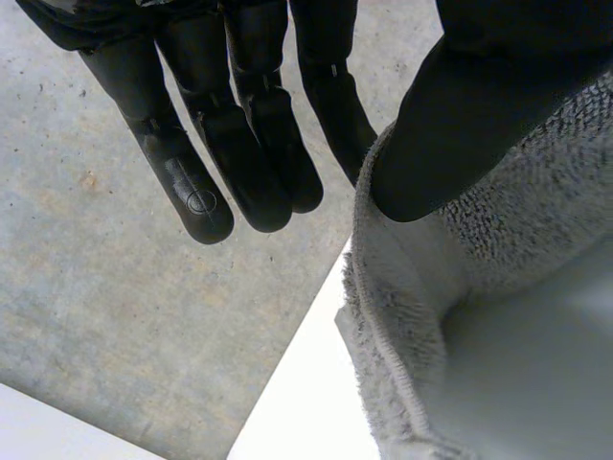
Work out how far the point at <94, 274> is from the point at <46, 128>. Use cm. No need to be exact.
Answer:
24 cm
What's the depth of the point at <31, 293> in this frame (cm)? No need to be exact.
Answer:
57 cm
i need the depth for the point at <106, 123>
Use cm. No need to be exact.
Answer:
59 cm
